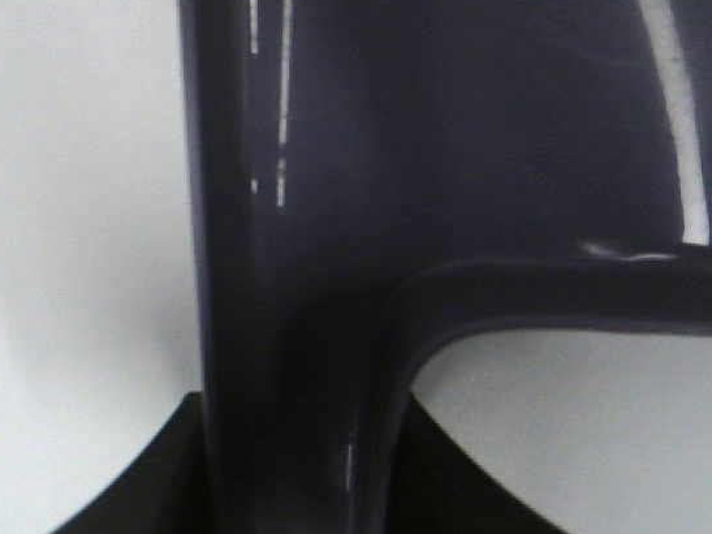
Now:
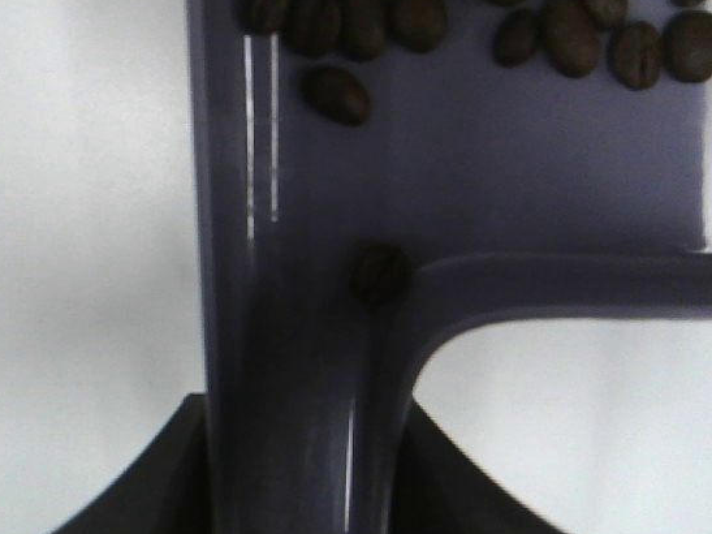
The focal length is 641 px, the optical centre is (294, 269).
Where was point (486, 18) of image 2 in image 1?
out of view
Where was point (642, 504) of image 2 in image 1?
out of view
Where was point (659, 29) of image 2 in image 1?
out of view
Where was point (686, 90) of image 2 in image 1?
out of view
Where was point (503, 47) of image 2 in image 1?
out of view
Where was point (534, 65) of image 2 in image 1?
out of view
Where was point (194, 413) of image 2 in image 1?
on the gripper
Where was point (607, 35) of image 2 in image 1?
out of view
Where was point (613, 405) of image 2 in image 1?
out of view
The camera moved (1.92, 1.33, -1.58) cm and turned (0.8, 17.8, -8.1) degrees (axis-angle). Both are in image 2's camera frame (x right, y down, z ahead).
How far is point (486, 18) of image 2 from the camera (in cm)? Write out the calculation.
In image 1: out of view, so can't triangulate
Depth by eye ≈ 11.4 cm
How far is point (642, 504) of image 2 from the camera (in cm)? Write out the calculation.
In image 1: out of view, so can't triangulate
Depth by eye ≈ 16.8 cm
